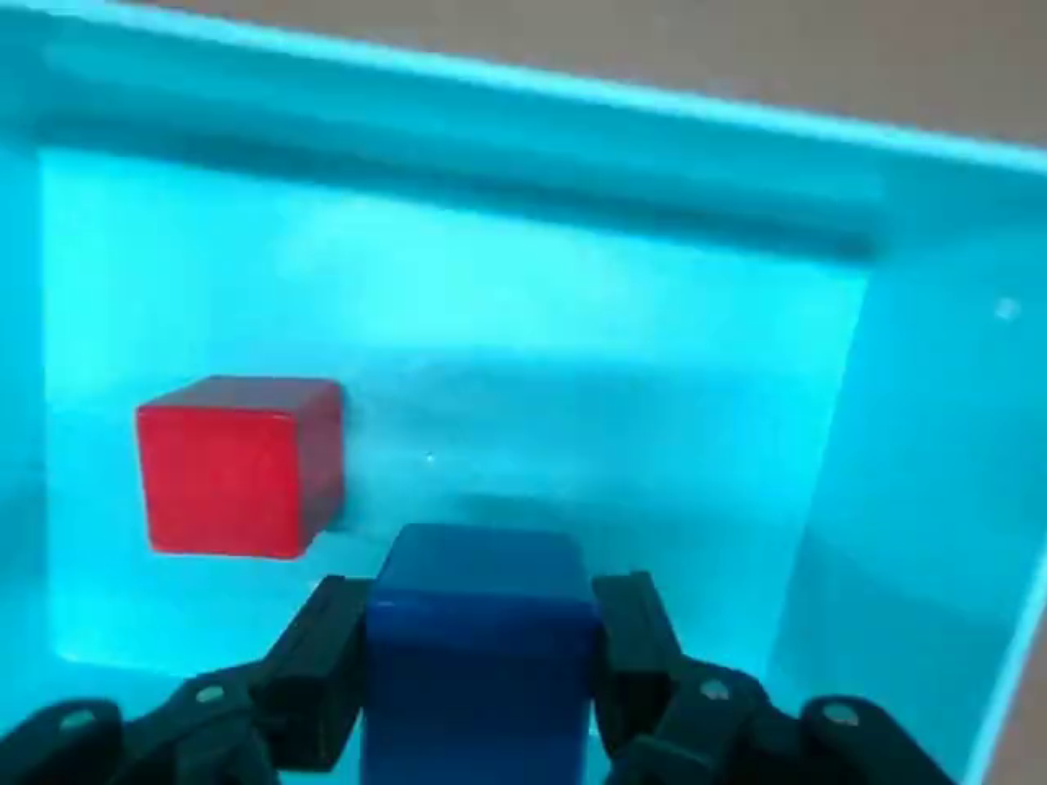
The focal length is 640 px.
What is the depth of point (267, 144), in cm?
21.8
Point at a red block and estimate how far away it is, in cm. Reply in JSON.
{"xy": [238, 468], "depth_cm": 18.9}
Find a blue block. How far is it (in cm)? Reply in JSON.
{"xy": [478, 656], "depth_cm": 12.3}
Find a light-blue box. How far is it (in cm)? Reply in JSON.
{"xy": [557, 296], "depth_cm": 23.0}
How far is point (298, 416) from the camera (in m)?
0.191
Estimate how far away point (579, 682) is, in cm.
12.4
